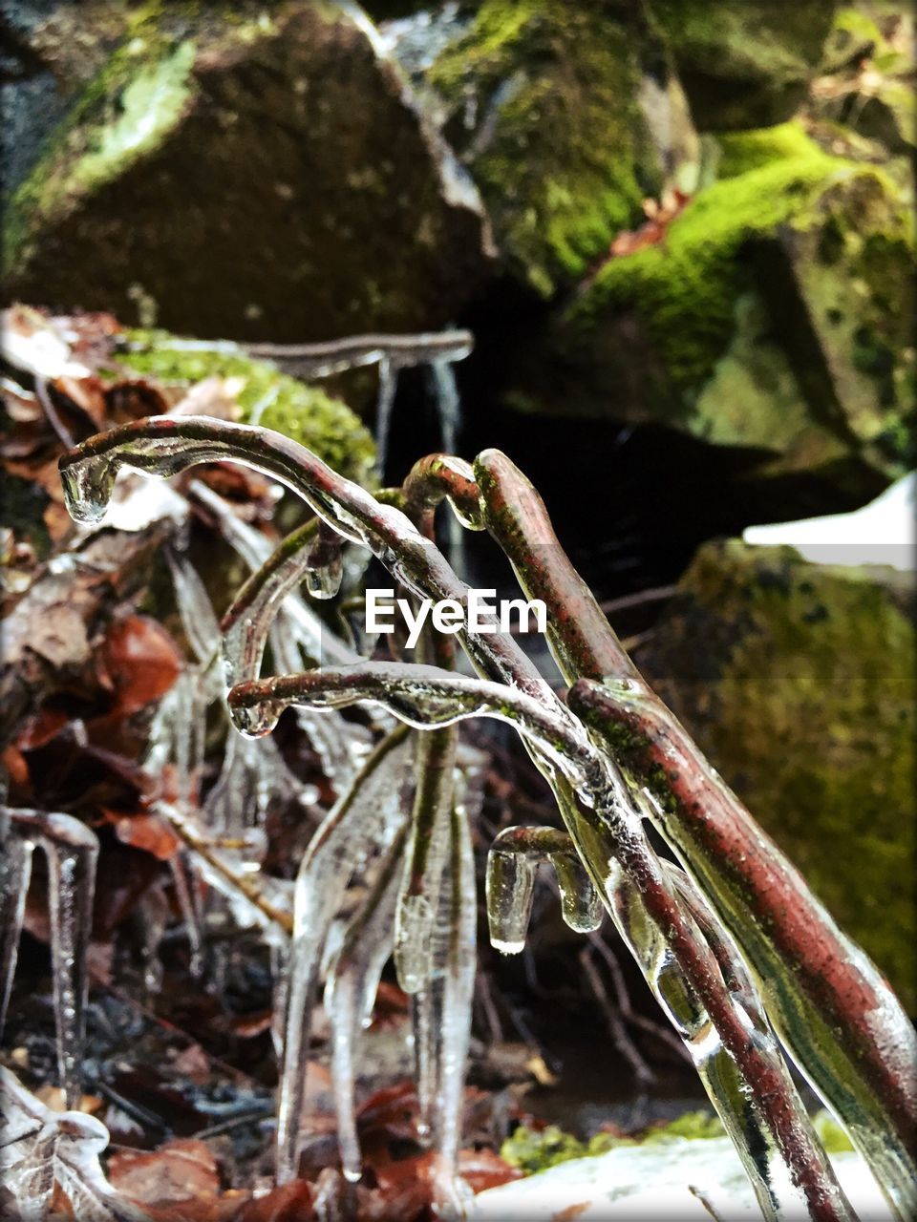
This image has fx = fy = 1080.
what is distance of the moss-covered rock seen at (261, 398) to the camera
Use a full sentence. The camera sees the moss-covered rock seen at (261, 398) at a depth of 71.5 cm.
